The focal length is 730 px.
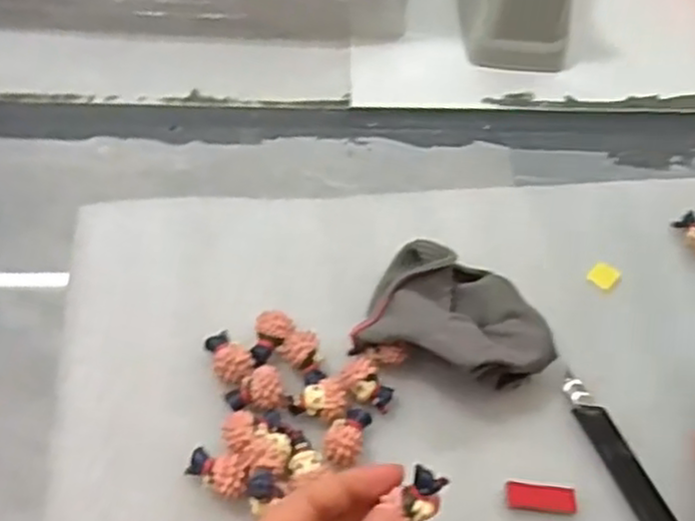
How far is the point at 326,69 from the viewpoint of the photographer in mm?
532

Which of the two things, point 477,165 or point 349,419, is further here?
point 477,165

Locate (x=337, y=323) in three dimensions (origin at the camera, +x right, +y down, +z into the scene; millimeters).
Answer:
(-5, 35, 402)

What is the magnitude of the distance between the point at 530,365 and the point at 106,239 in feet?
0.819

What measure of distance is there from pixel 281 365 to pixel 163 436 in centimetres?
6.9

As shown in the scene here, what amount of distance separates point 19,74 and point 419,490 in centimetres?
40.2

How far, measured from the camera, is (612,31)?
22.38 inches

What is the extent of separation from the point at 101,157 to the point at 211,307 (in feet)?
0.451

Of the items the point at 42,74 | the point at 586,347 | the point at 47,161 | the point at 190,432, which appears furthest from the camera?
the point at 42,74

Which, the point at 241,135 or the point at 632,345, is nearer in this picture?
the point at 632,345

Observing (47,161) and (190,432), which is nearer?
(190,432)

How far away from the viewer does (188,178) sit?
0.466 metres

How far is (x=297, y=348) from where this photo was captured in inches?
14.78

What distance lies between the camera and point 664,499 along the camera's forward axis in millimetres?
356

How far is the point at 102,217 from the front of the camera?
439mm

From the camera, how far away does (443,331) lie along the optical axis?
36.2 centimetres

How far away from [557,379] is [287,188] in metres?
0.202

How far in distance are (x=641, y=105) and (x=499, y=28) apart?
0.117 metres

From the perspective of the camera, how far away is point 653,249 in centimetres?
44.6

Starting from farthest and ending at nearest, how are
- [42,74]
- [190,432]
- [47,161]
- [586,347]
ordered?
[42,74] → [47,161] → [586,347] → [190,432]

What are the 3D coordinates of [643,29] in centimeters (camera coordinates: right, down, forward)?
(23.5, -18.3, 57.9)

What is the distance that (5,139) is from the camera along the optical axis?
47.0cm

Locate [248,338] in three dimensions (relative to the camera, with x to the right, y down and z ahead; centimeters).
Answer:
(-5.3, 4.2, 39.3)
